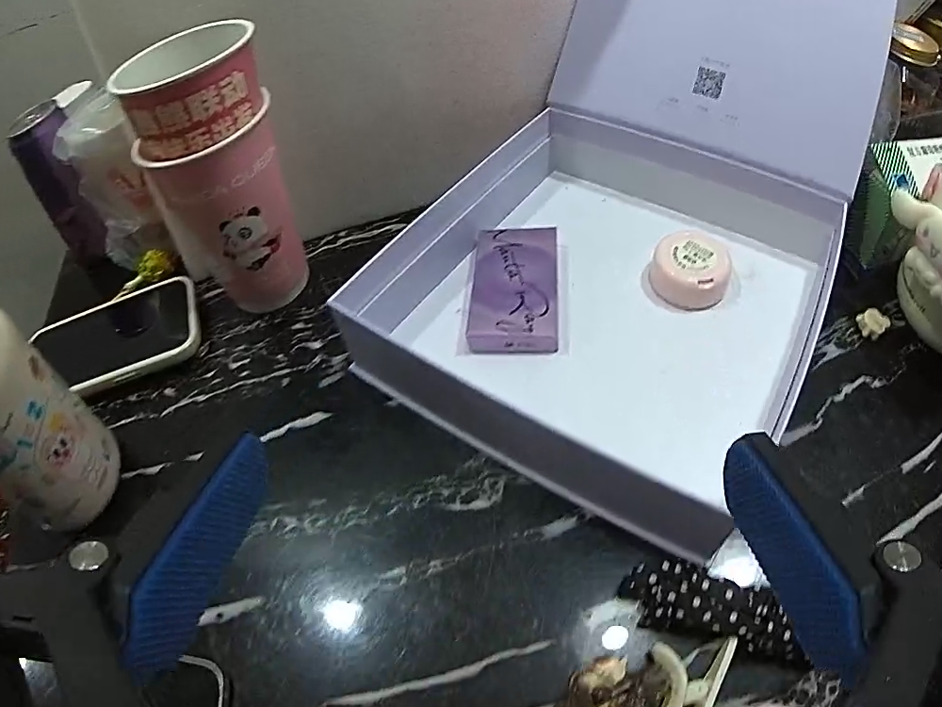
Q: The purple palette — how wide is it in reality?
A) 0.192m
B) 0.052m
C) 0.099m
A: B
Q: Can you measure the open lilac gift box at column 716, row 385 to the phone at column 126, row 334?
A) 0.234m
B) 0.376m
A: B
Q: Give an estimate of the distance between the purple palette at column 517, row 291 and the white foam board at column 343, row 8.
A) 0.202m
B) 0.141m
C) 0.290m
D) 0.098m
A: A
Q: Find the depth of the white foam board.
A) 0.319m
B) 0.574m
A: A
